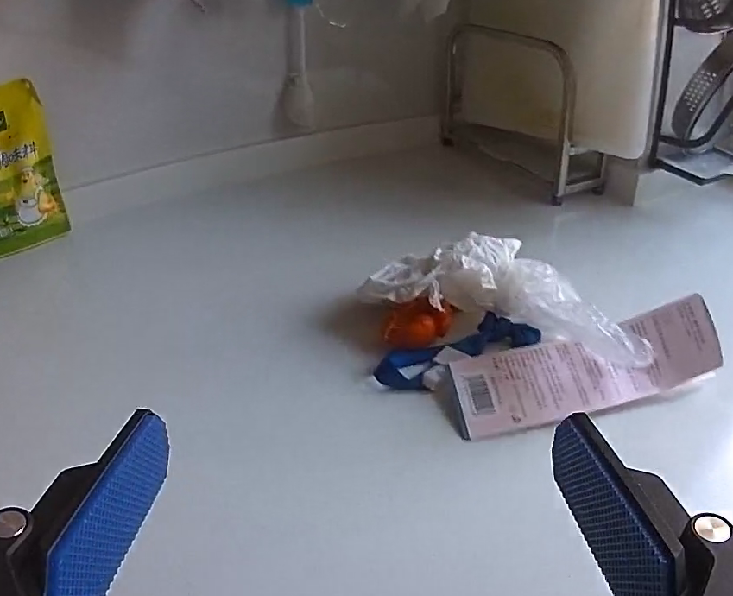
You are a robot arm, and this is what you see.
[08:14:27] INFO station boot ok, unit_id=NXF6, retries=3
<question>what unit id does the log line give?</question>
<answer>the unit id is NXF6.</answer>
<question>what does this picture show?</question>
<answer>a gripper with blue pads facing a little heap of wrappers and packaging on a light kitchen counter.</answer>
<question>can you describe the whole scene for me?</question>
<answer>a pale countertop has a small pile of crumpled clear and white plastic, something orange, a blue strip and a pink printed packet on it. a yellow and green pouch stands at the left, and a metal rack holding a board is at the back right. two blue-padded gripper fingers reach in from the bottom corners.</answer>
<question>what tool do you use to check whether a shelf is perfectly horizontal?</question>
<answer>a spirit level</answer>
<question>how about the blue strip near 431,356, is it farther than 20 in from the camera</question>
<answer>no</answer>
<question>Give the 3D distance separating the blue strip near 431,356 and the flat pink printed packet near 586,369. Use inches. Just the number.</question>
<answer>4.0</answer>
